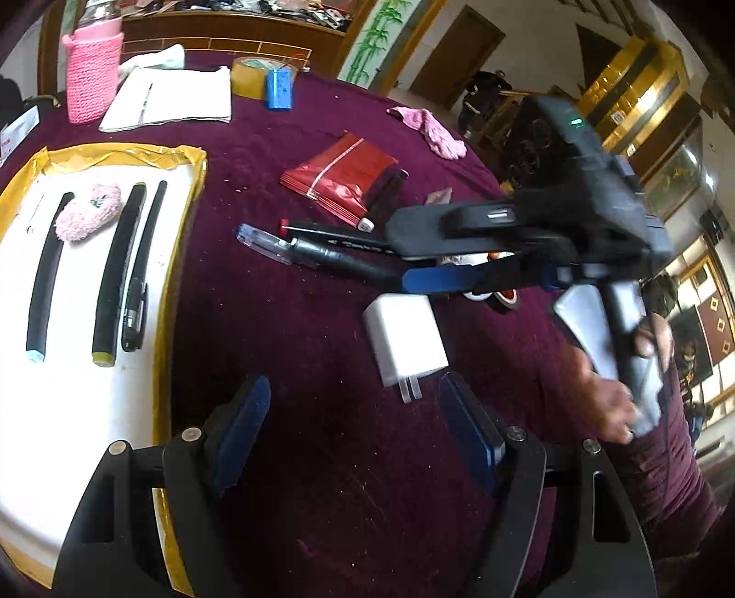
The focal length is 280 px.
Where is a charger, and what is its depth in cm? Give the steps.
Pixel: (404, 340)
Edge pixels: (373, 355), (440, 334)
Span in the image = √((440 − 373)² + (355 − 334)²) = 70 px
Real span ≈ 5.2 cm
Depth = focal length × real span ÷ span in the image = 280 × 5.2 ÷ 70 = 20.8 cm
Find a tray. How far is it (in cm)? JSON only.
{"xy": [158, 322], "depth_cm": 11.2}
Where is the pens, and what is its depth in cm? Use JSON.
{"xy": [322, 250], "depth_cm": 20.8}
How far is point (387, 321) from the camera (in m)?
0.192
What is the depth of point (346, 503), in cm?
14.0
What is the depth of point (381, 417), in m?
0.179
